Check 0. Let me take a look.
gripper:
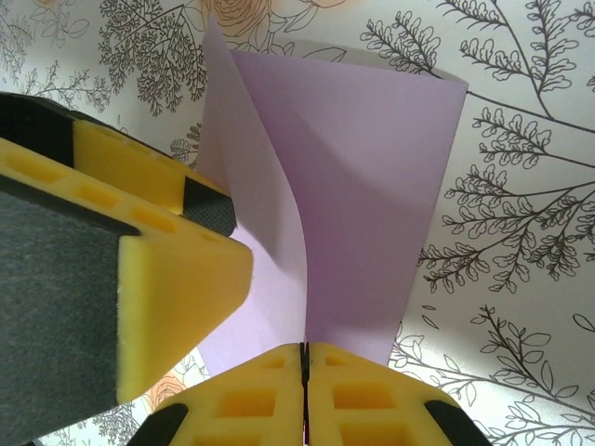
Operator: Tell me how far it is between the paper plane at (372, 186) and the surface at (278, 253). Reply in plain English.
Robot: About 4.1 centimetres apart.
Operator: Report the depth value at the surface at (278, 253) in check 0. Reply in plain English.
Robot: The depth is 13.0 centimetres.
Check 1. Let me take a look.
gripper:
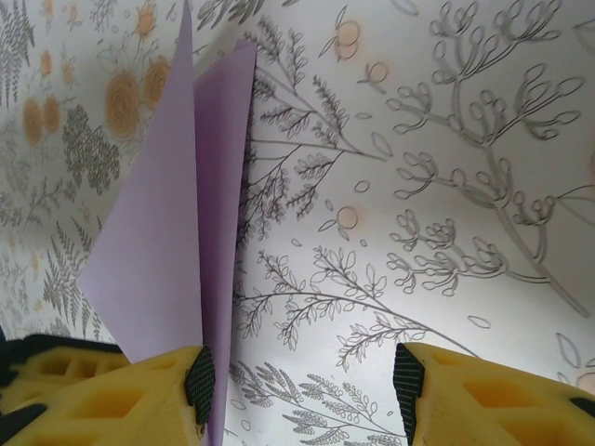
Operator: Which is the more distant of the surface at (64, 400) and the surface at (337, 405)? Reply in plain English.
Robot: The surface at (337, 405) sits farther back.
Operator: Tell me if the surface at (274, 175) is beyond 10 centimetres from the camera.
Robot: Yes.
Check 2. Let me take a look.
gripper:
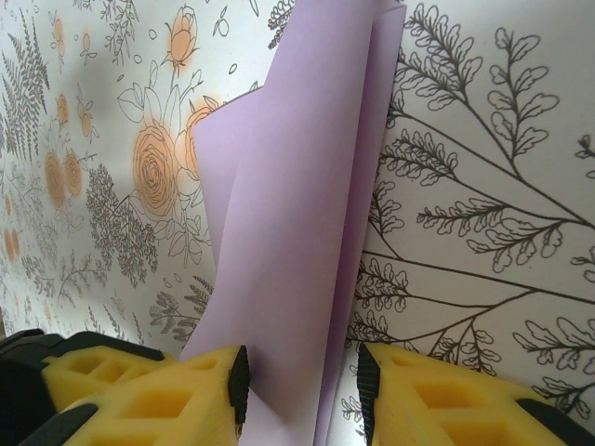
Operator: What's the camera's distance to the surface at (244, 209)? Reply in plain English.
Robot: Somewhere near 9.6 centimetres.
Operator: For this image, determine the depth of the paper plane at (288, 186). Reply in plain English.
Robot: 8.7 centimetres, roughly.
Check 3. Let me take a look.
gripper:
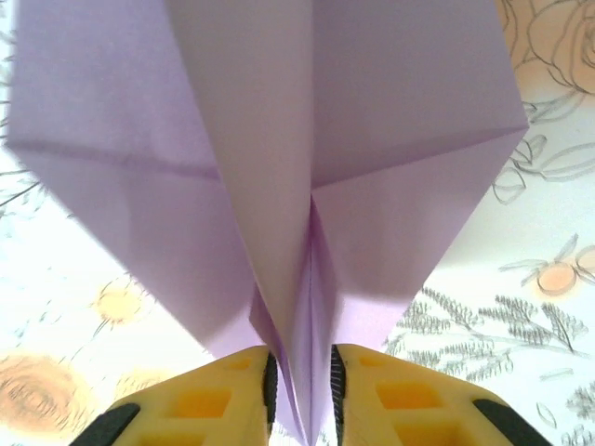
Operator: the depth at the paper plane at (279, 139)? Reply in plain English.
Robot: 8.9 centimetres, roughly.
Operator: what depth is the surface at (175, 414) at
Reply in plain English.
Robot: It's roughly 6.2 centimetres from the lens.
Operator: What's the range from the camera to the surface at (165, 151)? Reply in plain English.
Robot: Maybe 9.6 centimetres.
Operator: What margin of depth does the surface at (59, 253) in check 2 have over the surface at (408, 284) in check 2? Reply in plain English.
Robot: By about 18.7 centimetres.
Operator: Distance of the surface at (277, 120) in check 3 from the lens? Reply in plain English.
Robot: Maybe 8.8 centimetres.
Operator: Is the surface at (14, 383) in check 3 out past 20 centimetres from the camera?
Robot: No.
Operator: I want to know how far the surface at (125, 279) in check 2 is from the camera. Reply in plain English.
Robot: Approximately 19.4 centimetres.
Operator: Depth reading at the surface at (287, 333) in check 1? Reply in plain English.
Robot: About 16.9 centimetres.
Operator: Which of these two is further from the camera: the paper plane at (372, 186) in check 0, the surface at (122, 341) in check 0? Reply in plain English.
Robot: The paper plane at (372, 186) in check 0 is more distant.
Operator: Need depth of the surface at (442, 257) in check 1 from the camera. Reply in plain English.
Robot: I'd estimate 12.4 centimetres.
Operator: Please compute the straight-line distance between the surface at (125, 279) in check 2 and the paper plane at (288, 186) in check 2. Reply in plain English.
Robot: That's roughly 14.6 centimetres.
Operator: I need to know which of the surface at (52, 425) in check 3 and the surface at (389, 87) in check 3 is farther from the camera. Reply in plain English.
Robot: I'd go with the surface at (52, 425) in check 3.
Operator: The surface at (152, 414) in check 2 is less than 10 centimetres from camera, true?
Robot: Yes.
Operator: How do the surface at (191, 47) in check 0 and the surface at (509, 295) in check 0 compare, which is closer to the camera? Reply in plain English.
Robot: Looks like the surface at (509, 295) in check 0.
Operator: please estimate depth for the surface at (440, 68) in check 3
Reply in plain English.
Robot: Looks like 9.0 centimetres.
